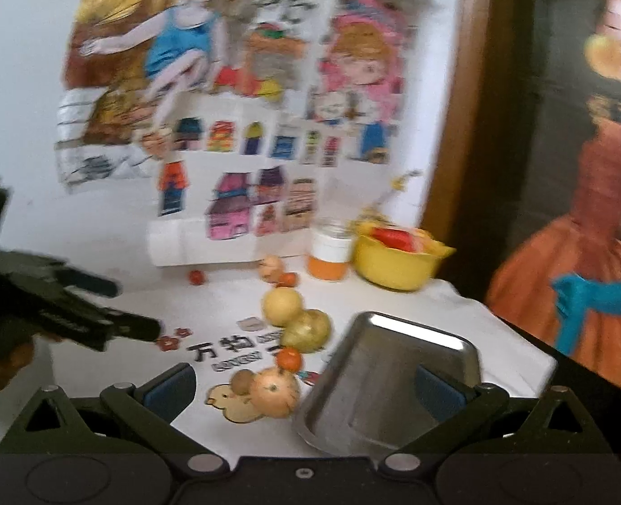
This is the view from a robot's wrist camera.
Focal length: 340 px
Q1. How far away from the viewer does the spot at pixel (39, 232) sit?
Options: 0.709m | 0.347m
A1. 0.347m

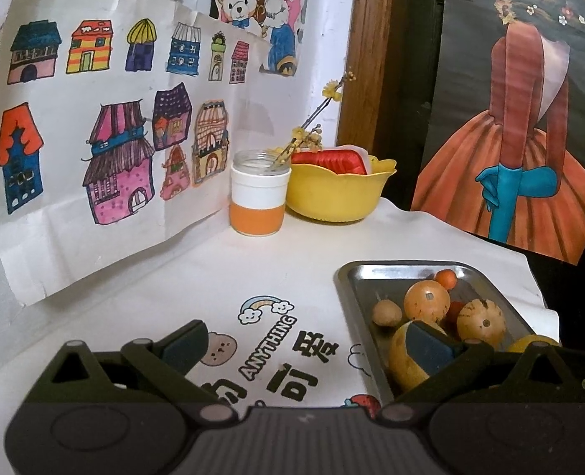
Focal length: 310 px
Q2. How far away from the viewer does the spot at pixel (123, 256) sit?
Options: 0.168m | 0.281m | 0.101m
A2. 0.281m

